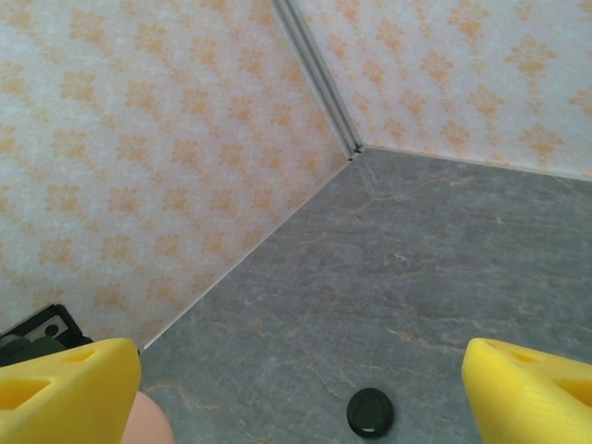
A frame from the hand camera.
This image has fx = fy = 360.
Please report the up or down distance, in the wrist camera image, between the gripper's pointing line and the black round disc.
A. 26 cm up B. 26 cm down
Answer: B
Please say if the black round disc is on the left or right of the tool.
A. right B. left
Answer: A
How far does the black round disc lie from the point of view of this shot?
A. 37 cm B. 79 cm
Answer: A
